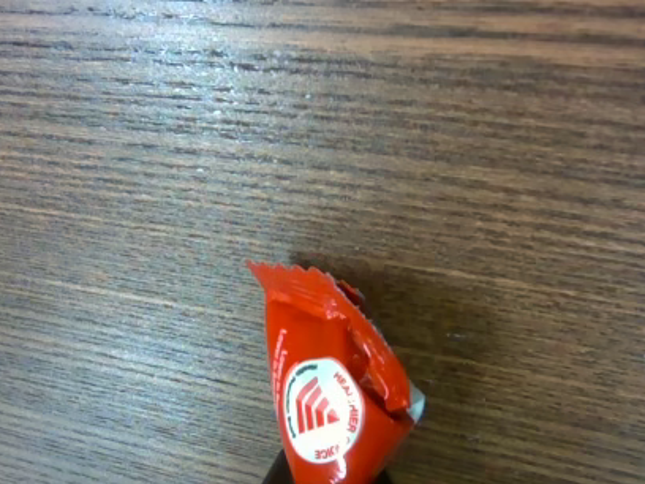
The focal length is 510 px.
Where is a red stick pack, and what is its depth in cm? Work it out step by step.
Pixel: (350, 404)
Edge pixels: (276, 404), (408, 380)
Span in pixels = √((408 - 276)² + (404 - 380)²) = 134 px
True span ≈ 2.0 cm
Depth = focal length × true span / span in pixels = 510 × 2.0 / 134 = 7.6 cm
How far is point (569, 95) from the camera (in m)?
0.070
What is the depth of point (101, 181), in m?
0.094
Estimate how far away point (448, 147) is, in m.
0.076
